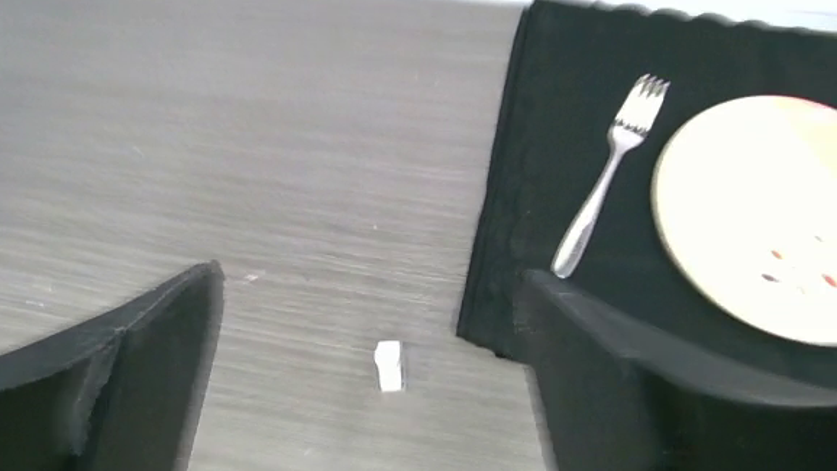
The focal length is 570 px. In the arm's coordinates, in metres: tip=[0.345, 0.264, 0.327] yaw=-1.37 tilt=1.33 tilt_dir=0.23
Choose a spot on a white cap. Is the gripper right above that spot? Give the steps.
White cap: at (388, 357)
Going straight down, the gripper lands at: (419, 415)
Gap right in the picture ≈ -0.018 m
Gap up in the picture ≈ 0.033 m
Picture right, in the arm's axes = (cos(yaw), sin(yaw)) = (cos(-1.37), sin(-1.37)) = (0.199, -0.980)
Picture up, in the arm's axes = (-sin(yaw), cos(yaw)) = (0.980, 0.199)
Move = gap right · picture right + gap up · picture up = -0.018 · (0.199, -0.980) + 0.033 · (0.980, 0.199) = (0.029, 0.024) m
New position = tip + move = (0.345, 0.264) + (0.029, 0.024) = (0.374, 0.288) m
Length of the move = √(0.029² + 0.024²) = 0.038 m
Lined up (within 0.02 m)? 0.038 ≥ 0.02, so no
